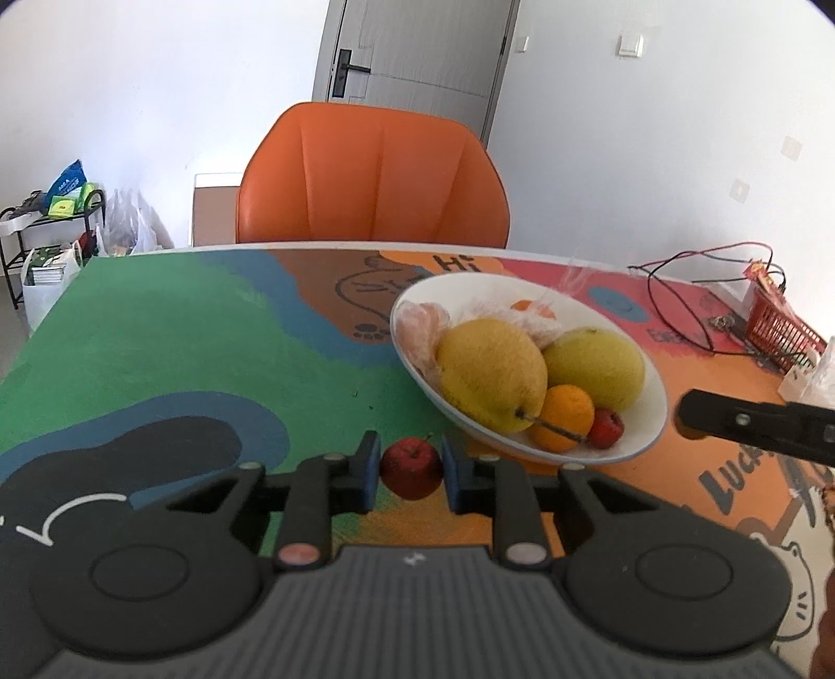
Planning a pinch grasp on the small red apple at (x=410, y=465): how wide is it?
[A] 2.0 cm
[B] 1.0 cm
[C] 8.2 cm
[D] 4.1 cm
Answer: A
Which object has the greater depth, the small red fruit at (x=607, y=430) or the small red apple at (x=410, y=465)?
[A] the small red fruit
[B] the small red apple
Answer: A
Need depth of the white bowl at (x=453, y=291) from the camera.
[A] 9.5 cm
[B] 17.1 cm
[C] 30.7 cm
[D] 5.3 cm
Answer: C
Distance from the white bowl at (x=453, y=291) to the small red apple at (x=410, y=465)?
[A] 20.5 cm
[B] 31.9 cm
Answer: A
